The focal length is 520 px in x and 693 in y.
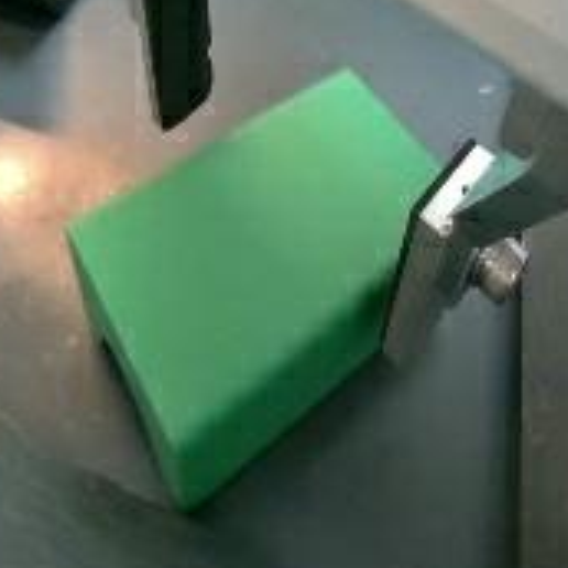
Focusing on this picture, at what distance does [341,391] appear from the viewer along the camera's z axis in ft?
0.52

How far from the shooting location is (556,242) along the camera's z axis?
0.569 feet

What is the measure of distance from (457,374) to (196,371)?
90 mm

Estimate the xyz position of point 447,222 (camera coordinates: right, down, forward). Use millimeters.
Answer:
(37, -10, 118)

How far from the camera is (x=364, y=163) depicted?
0.502ft

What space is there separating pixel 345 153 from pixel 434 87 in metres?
0.10

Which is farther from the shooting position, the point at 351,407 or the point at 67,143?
the point at 67,143

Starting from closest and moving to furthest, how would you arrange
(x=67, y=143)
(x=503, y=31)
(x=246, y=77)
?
(x=503, y=31) < (x=67, y=143) < (x=246, y=77)

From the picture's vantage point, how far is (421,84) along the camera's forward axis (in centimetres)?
23.5

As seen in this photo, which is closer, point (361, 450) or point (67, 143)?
point (361, 450)

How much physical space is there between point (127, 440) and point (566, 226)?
0.15 m

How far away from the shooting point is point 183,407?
0.11 m

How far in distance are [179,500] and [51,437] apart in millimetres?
43

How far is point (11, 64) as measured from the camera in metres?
0.21

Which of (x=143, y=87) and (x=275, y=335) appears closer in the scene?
(x=275, y=335)

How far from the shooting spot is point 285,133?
156 millimetres

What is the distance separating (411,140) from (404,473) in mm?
75

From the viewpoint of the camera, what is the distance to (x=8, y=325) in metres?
0.16

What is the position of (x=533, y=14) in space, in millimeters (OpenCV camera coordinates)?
(30, -24, 64)

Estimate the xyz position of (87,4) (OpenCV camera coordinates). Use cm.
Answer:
(-9.2, -9.9, 23.9)

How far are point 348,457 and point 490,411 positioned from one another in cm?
4.7

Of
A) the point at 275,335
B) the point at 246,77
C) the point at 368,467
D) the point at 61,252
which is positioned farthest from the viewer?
the point at 246,77

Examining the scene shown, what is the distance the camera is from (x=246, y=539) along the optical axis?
0.14 meters
